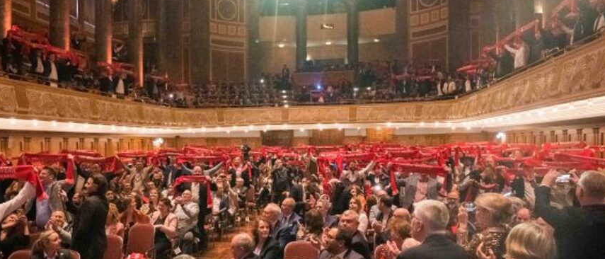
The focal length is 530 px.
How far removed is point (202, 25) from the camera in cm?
2703

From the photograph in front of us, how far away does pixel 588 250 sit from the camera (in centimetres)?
332

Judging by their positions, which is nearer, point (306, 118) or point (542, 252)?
point (542, 252)

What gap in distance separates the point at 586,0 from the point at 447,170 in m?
7.17

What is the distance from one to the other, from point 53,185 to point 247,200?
6.63 metres

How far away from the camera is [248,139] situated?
25701 mm

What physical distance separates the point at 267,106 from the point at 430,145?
7.25 metres

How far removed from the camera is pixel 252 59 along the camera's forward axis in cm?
2941

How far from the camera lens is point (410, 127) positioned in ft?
77.5

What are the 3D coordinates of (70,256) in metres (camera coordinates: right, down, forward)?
(-2.22, 1.22, 4.80)

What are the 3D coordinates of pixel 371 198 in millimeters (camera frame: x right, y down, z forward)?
(811, 850, 6769)

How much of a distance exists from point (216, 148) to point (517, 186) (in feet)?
34.1

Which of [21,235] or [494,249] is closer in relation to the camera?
[494,249]

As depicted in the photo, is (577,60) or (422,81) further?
(422,81)

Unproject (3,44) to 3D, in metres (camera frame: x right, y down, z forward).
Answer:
(-7.51, -2.15, 12.35)

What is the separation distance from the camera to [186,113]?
23.7 m

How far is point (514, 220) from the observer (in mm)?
4283

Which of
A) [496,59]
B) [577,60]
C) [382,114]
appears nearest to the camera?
[577,60]

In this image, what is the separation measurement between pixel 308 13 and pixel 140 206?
26.2 meters

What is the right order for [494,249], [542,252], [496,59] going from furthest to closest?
[496,59]
[494,249]
[542,252]

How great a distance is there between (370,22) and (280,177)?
21915mm

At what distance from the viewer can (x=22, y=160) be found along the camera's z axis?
303 inches

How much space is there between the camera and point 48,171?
627 cm
